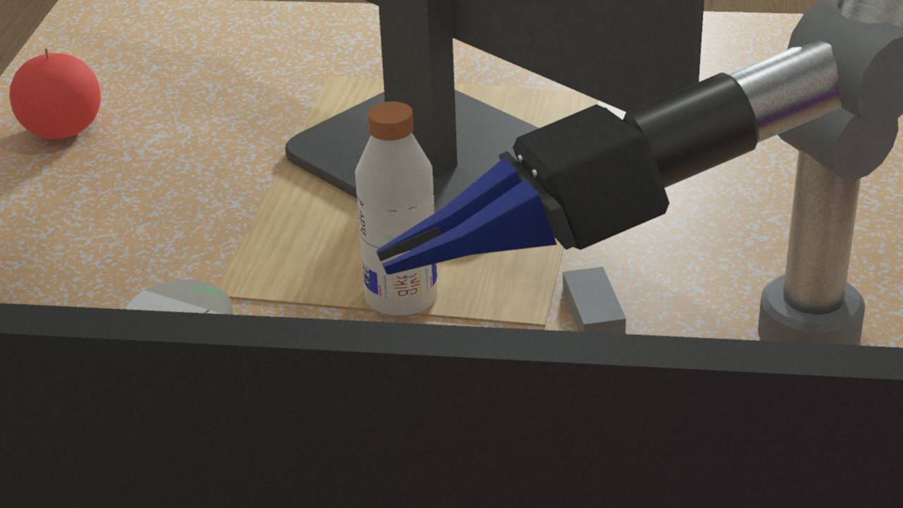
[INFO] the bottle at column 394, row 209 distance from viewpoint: 105.0 centimeters
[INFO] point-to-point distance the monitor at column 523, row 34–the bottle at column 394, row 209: 17.4 centimeters
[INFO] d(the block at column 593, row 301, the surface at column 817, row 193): 18.2 centimeters
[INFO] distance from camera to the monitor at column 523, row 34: 112.4 centimeters
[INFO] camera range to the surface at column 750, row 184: 123.1 centimeters
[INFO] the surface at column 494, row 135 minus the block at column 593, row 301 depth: 20.0 centimeters
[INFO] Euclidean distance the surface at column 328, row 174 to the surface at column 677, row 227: 28.1 centimeters
